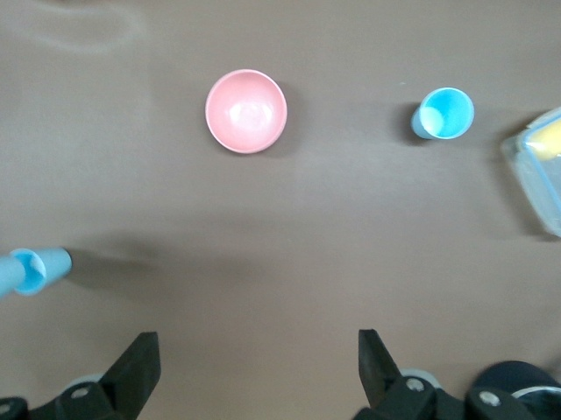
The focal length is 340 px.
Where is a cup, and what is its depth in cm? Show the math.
Position in the image: (443, 117)
Edge pixels: (442, 87), (442, 138)
Size in pixels = 138 - 87 = 51 px
Real size ≈ 8.3 cm
Distance = focal length * real size / size in pixels = 340 * 8.3 / 51 = 55.3 cm
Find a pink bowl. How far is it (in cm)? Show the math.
Position in the image: (246, 102)
Edge pixels: (216, 82), (275, 140)
Size in pixels = sqrt((275 - 216)^2 + (140 - 82)^2) = 83 px
Real size ≈ 13.8 cm
Distance = focal length * real size / size in pixels = 340 * 13.8 / 83 = 56.5 cm
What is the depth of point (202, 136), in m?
0.620
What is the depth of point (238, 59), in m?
0.602
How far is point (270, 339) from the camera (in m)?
0.647
